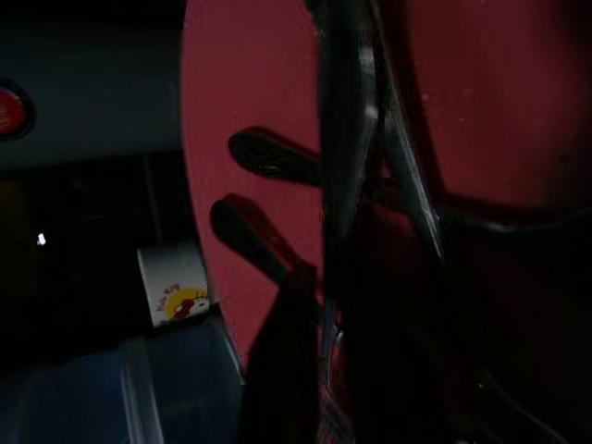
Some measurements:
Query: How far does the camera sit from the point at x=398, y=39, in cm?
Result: 6.7
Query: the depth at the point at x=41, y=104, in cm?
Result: 27.0
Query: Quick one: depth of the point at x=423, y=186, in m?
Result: 0.072
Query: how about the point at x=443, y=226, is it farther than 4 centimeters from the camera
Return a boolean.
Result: true
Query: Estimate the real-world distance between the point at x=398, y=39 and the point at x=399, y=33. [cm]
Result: 0.1
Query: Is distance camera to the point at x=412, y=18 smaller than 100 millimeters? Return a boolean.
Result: true
